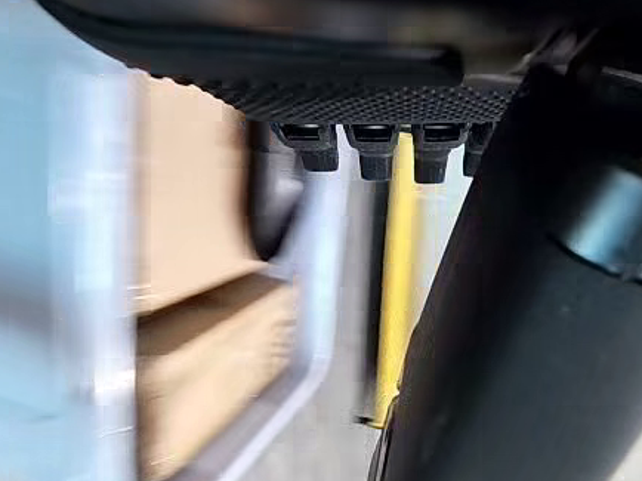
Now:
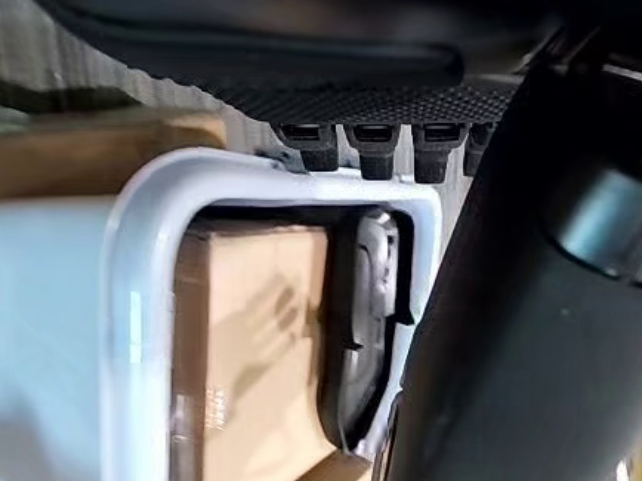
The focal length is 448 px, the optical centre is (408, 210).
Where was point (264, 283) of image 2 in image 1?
hidden
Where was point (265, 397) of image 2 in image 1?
[192, 194]
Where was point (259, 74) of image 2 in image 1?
on the gripper
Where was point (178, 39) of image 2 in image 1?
on the gripper
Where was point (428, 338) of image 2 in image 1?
on the gripper
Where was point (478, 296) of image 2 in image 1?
on the gripper
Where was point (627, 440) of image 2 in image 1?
on the gripper
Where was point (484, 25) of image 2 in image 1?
on the gripper
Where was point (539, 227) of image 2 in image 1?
on the gripper
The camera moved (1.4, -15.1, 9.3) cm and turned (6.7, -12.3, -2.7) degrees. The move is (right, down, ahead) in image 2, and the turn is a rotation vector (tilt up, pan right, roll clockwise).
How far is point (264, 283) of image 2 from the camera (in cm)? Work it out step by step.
In image 1: hidden, so can't triangulate
Estimated depth ≈ 42.6 cm
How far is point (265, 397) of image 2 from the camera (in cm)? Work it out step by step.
In image 1: (192, 194)
Lens distortion: small
Without the rotation = (192, 194) rotated by (-6.7, 12.3, 2.7) degrees = (300, 239)
Parallax in y = 239 - 397 = -158 px
Pixels from centre = 239 - 210 = 29 px
Depth = (focal length · move down - pixels from centre · move ahead) / parallax = (448 · (-15.1) - 29 · 9.3) / (-158) = (-6764.8 - 269.7) / (-158) = -7034.5 / (-158) = 44.5 cm
